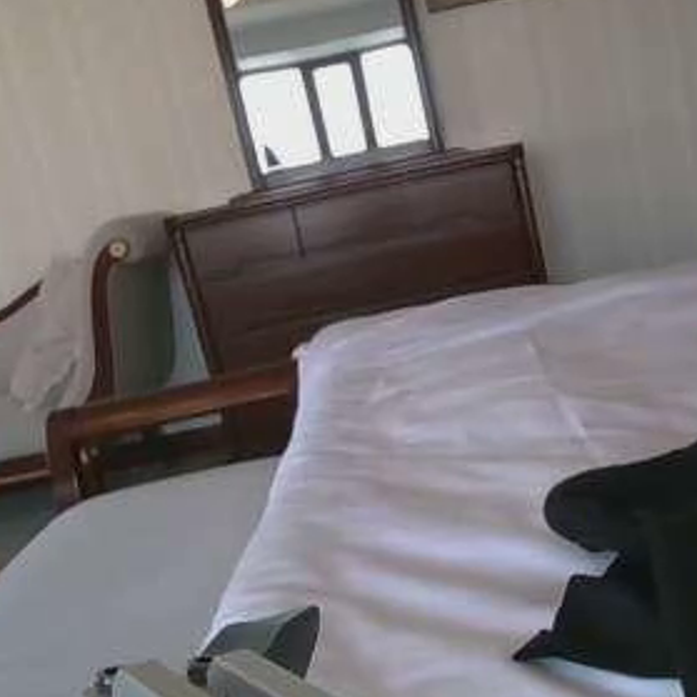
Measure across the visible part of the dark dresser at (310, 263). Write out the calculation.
Actual size ≈ 113.0 cm
Endpoints: (191, 298), (531, 200)
Apparent size = √((531 - 191)² + (298 - 200)²) = 354 px
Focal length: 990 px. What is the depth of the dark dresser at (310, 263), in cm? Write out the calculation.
Depth = focal length × actual size / apparent size = 990 × 113.0 / 354 = 316.0 cm
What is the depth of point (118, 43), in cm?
338.6
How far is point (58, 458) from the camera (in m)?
1.717
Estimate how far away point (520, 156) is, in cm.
313.8
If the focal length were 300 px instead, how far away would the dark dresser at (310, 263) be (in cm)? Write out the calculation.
Depth = focal length × actual size / apparent size = 300 × 113.0 / 354 = 95.8 cm
